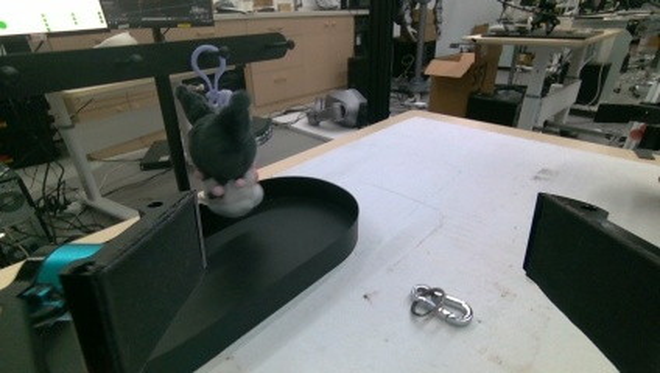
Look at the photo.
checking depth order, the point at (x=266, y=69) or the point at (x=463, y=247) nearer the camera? That would be the point at (x=463, y=247).
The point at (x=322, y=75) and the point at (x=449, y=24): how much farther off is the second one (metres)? Close to 0.7 meters.
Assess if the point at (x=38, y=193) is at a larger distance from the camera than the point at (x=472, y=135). yes
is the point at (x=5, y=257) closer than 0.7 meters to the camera no
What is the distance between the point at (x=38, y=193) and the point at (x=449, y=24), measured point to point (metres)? Just about 4.2 meters.
